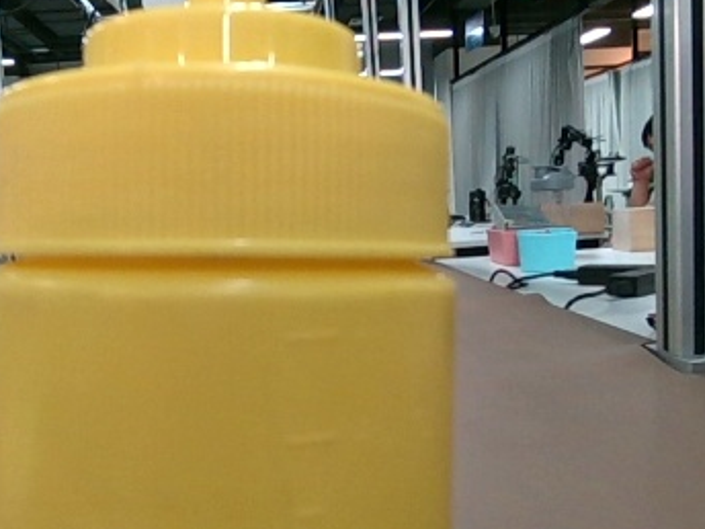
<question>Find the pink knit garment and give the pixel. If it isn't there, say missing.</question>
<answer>missing</answer>
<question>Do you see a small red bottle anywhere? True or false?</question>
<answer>false</answer>
